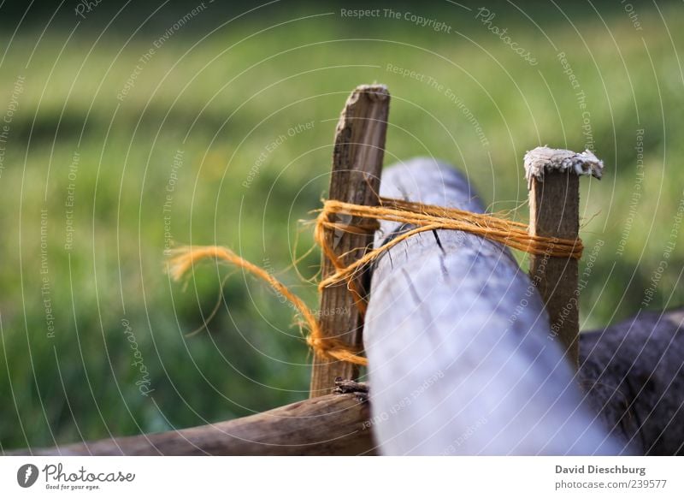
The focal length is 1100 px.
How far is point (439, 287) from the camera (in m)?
0.659
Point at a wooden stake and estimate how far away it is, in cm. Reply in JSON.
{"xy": [351, 190], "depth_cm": 76.4}
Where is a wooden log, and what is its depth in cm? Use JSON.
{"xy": [256, 433], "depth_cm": 66.8}
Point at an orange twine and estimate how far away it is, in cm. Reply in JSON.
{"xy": [370, 225], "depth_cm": 77.0}
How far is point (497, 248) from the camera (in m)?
0.707
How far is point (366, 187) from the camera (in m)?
0.764
